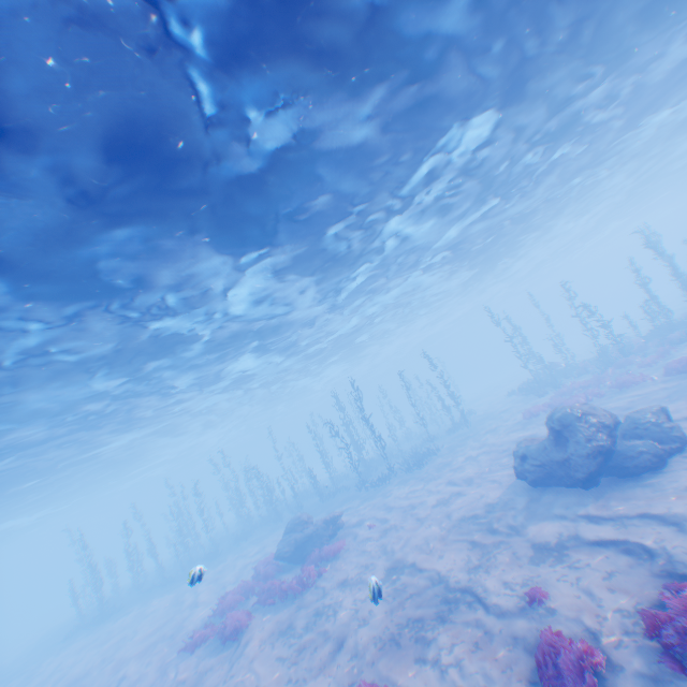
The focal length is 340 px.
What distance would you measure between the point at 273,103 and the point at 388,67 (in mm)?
3141

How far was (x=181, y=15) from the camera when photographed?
5902 mm

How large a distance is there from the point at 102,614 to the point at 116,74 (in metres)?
37.3

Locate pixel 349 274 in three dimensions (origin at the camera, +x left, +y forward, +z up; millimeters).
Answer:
(-346, 20109, 4053)

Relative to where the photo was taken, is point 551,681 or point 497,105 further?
point 497,105

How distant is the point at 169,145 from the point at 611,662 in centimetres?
1304

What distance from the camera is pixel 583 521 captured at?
9492mm

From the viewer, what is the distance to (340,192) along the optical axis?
1256 centimetres

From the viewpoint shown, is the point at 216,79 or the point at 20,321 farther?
the point at 20,321

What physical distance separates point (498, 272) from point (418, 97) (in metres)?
35.9

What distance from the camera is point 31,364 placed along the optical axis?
1331 cm

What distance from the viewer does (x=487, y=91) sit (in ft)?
37.1

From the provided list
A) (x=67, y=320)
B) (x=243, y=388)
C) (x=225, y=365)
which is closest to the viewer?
(x=67, y=320)

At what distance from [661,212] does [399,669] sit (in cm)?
8682

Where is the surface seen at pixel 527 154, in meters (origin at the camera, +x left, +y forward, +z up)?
(-8.98, 16.75, 9.24)

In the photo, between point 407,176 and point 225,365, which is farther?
point 225,365

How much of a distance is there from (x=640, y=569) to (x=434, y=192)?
14.7m

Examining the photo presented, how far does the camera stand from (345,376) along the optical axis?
2606 inches

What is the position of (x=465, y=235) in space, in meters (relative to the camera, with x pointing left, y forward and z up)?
(-8.35, 23.55, 7.40)

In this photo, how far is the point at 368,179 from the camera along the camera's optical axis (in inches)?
498

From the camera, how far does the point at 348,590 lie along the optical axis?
12.3m

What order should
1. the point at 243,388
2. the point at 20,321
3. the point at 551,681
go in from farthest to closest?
the point at 243,388, the point at 20,321, the point at 551,681

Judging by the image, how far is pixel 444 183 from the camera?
15.5m
